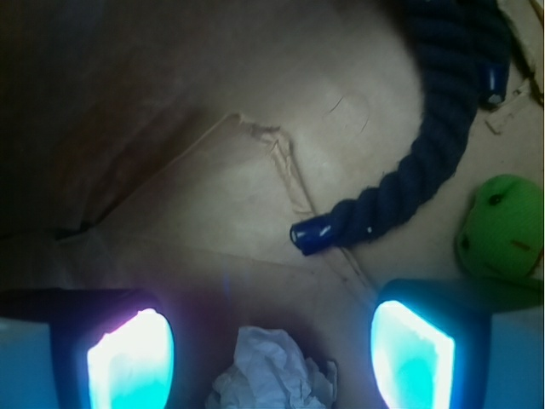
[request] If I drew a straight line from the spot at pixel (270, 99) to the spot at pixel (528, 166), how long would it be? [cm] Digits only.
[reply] 10.7
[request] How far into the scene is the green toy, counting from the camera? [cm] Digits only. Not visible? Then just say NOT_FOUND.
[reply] 8.4
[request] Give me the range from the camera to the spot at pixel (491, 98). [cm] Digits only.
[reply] 9.8
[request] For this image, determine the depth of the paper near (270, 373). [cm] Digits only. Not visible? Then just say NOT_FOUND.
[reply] 9.2
